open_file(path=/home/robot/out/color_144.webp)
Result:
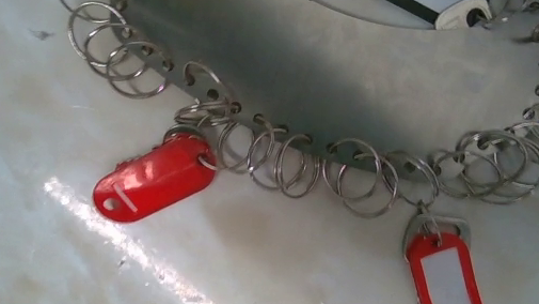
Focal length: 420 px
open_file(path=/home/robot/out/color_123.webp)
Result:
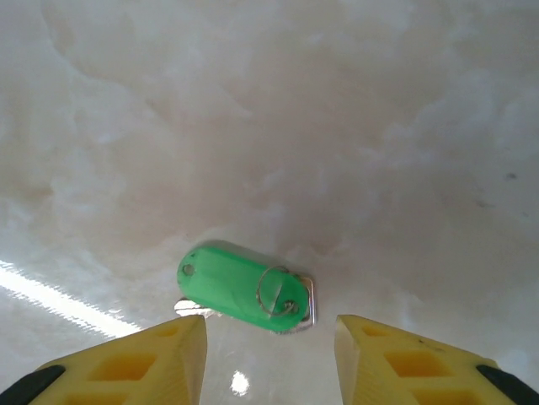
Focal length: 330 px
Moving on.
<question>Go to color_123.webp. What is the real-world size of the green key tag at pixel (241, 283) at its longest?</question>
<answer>I'd put the green key tag at pixel (241, 283) at 5.2 cm.</answer>
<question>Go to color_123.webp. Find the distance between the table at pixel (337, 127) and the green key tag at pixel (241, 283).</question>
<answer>My estimate is 6.6 cm.</answer>
